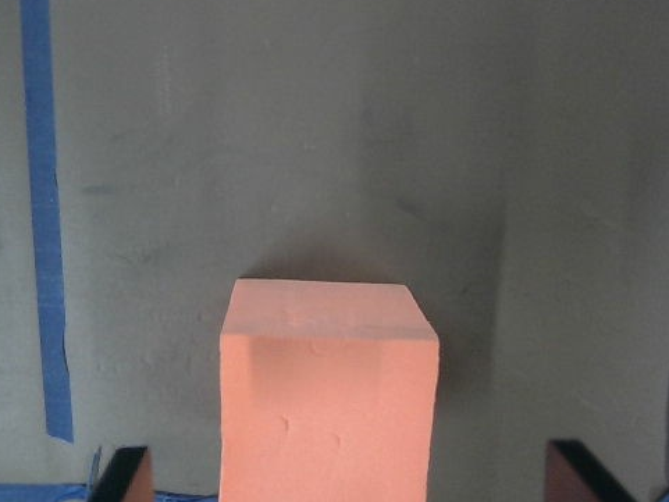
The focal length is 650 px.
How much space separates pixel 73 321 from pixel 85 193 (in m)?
0.048

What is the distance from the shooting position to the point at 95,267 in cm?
23.0

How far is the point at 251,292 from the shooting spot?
21.7 cm

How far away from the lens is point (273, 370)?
17.9 cm

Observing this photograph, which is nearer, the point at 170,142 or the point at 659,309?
the point at 170,142

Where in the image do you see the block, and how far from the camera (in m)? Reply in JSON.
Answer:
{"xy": [327, 426], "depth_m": 0.183}

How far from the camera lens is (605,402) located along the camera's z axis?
25.2cm

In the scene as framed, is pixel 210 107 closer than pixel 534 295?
Yes

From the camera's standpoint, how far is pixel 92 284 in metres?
0.231

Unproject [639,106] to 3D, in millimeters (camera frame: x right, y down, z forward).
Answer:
(105, -50, 228)

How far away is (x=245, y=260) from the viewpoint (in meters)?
0.232

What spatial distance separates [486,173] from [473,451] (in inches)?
4.20

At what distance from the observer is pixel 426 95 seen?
223mm

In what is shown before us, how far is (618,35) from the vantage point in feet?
0.730

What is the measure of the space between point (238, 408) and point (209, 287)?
0.211ft

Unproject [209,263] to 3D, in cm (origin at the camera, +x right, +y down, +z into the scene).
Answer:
(-4.5, 0.5, 23.2)
